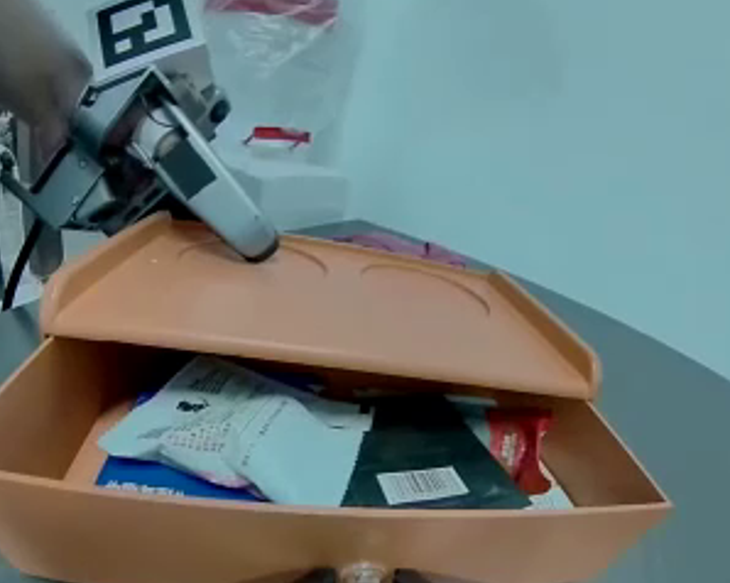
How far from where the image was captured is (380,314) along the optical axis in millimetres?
161

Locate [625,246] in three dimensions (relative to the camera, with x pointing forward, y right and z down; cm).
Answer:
(60.2, 46.2, -10.4)

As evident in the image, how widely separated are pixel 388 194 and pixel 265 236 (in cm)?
58.5

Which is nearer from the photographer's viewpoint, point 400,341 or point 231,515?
point 231,515

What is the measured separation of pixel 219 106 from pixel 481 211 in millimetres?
546

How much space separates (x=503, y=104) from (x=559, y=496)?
2.204ft

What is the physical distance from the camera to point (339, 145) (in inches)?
29.91

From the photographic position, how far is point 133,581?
0.09m

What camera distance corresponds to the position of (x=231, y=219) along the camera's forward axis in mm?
204

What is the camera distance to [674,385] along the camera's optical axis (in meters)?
0.39

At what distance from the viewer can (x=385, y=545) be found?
0.09 meters

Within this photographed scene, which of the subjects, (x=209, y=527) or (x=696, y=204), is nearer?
(x=209, y=527)

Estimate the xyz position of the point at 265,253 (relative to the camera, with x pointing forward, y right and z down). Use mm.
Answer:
(208, -55, -22)

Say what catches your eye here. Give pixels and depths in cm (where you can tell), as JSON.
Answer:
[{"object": "white packet", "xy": [233, 434]}, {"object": "dark packet", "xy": [422, 451]}, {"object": "red packet", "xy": [520, 439], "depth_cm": 15.5}]

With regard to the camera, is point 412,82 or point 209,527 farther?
point 412,82

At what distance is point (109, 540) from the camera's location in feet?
0.28

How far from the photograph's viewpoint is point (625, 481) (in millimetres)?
125

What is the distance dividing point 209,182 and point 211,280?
66 mm
